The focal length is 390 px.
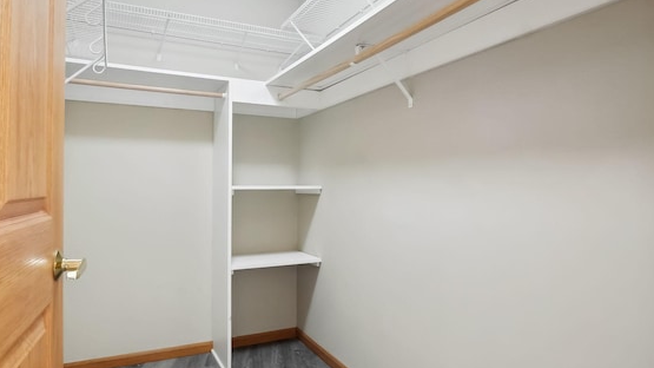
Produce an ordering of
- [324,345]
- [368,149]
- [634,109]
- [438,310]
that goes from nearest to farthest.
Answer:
[634,109] → [438,310] → [368,149] → [324,345]

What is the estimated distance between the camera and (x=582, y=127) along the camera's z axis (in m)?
1.24

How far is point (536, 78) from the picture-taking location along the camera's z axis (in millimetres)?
1384

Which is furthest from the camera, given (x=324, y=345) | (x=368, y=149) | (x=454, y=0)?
(x=324, y=345)

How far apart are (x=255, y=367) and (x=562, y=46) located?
2.52 metres

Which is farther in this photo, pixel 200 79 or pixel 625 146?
pixel 200 79

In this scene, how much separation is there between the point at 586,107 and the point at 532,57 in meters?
0.28

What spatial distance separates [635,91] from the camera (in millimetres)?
1126

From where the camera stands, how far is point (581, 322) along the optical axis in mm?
1240

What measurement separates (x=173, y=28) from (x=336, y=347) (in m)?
2.46

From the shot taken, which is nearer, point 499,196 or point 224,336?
point 499,196

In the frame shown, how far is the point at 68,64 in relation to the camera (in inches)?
81.5

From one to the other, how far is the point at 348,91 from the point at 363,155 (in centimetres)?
41

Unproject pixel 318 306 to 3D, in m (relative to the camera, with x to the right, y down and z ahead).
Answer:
(-0.06, 0.90, 2.87)

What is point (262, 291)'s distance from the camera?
309 cm

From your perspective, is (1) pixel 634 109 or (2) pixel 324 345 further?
(2) pixel 324 345

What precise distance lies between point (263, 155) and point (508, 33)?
204 centimetres

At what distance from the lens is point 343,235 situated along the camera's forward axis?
256 cm

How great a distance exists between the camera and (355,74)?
2342 millimetres

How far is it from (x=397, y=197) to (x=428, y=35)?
798 mm

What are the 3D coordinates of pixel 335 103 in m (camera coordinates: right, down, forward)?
(0.05, -0.53, 2.59)

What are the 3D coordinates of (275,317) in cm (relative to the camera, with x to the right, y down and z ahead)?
(-42, 109, 313)

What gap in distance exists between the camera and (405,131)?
201 cm
